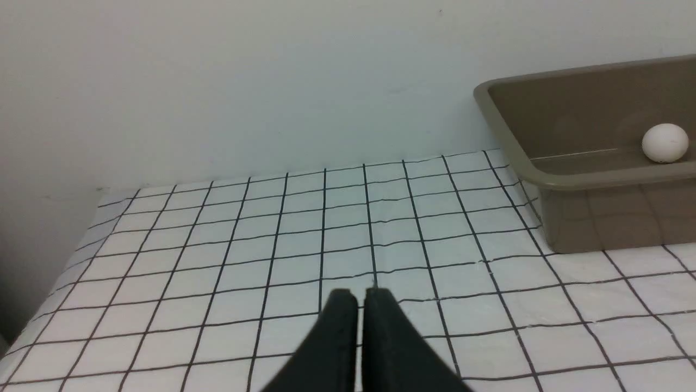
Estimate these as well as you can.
The spot at pixel (312,212) is less than 20 centimetres from camera, true? -> Nope
Can you tell if the spot at pixel (562,38) is more than 30 centimetres away from the camera? -> Yep
How far into the scene is the spot at pixel (207,226), counting from the camera? Don't use digits. -> Fifty-two centimetres
Compare the depth of the spot at pixel (676,330) and the spot at pixel (407,119). Which is farther? -> The spot at pixel (407,119)
Not the pixel distance, the real one: how far is the spot at pixel (312,212) from the spot at pixel (207,226)? Don't use digits. -> Eleven centimetres
Along the viewing direction, how far away is the spot at pixel (65,279)? Don't use digits. -> Forty-nine centimetres
what is distance between the spot at pixel (562,38) and the spot at pixel (532,352)
Don't use digits. -> Thirty-five centimetres
Distance, the spot at pixel (65,279) to the spot at pixel (407,119)? Don't use digits. -> Forty centimetres
